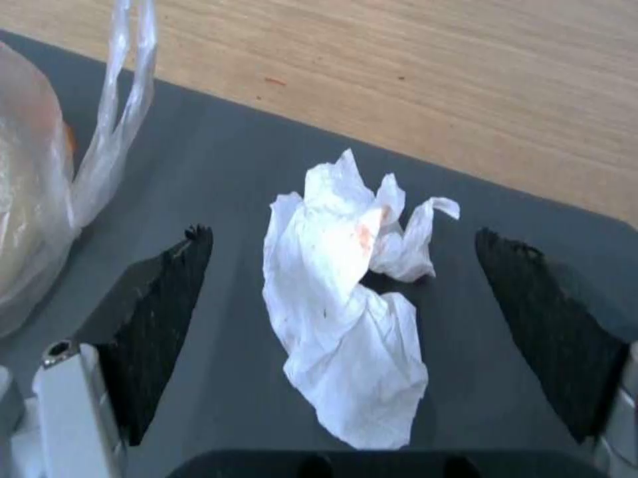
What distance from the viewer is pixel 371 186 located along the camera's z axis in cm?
16.2

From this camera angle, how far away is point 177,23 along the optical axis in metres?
0.188

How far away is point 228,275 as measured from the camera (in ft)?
0.444

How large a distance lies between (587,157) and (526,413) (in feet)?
0.444

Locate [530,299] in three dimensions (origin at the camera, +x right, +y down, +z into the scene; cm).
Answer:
(6.0, 1.3, 9.3)

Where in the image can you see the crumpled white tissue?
(349, 312)

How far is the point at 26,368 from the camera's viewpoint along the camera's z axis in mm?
111

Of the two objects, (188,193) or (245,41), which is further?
(245,41)

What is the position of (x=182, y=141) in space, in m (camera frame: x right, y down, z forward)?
(-0.067, -0.036, 0.157)

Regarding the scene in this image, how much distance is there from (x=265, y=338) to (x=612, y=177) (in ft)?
0.694

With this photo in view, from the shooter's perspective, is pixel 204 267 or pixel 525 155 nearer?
pixel 204 267

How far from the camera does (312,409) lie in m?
0.120

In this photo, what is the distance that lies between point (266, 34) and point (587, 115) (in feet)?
0.688

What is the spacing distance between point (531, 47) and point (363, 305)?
0.221 m

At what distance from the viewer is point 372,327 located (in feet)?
0.352

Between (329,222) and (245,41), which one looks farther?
(245,41)

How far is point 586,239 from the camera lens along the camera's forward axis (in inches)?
6.62

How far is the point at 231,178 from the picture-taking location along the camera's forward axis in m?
0.153
